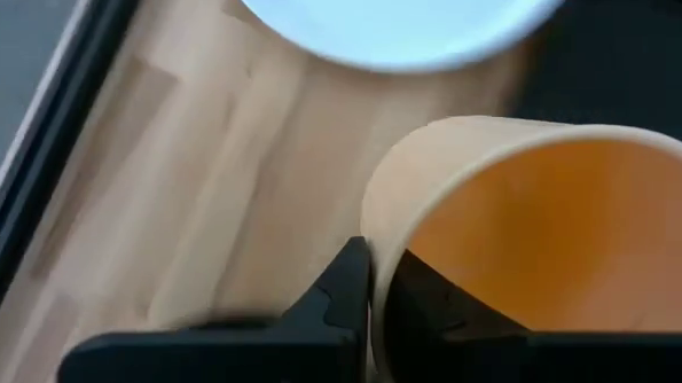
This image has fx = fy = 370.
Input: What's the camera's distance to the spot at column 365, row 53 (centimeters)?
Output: 24.3
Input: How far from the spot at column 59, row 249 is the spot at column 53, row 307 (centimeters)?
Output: 4.2
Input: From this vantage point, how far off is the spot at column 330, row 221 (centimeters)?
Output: 26.0
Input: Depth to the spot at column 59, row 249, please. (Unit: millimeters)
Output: 259
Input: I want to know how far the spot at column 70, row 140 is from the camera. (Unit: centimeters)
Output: 25.5
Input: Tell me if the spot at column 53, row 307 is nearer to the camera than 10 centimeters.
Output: nope
